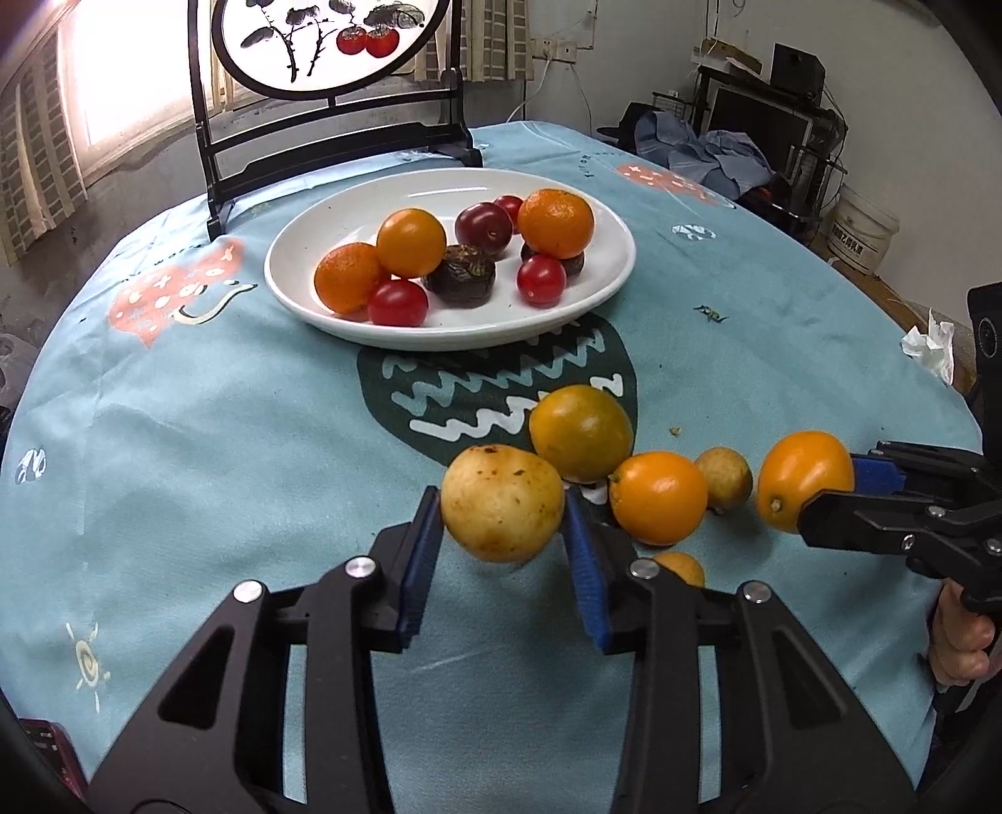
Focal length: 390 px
Prompt: Moving a pointer leftward across the image, is the small yellow fruit at pixel 723,479 reached after the stacked orange at pixel 557,224?
Response: no

Prompt: If the photo is revealed on screen with a downward wipe, which of the green-orange fruit at pixel 580,431 or the stacked orange at pixel 557,224 shows up first?
Response: the stacked orange

Prompt: In a top-to-bottom list of what's in the photo, would the stacked orange at pixel 557,224 be placed ahead of the pale yellow fruit at pixel 502,503?
Response: yes

Prompt: Would the part of the white plate at pixel 300,282 be in the half of this photo touching the neighbouring image if the neighbour went on the left?
Response: yes

Prompt: Moving straight at a fixed speed, which of the small yellow fruit at pixel 723,479 or the stacked orange at pixel 557,224 would take the camera more seconds to touch?
Response: the stacked orange

Prompt: Starting from the middle of the photo, should the arm slide left or right to touch the small yellow fruit at pixel 723,479?
Response: right

